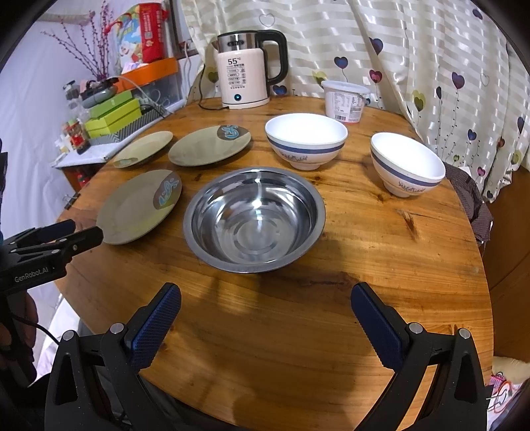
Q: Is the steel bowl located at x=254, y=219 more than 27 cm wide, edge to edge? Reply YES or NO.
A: NO.
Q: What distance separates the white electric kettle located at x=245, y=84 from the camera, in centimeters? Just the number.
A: 45
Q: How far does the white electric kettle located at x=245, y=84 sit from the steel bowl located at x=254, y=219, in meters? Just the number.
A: 0.44
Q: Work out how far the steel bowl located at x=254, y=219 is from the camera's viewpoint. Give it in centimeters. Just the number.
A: 22
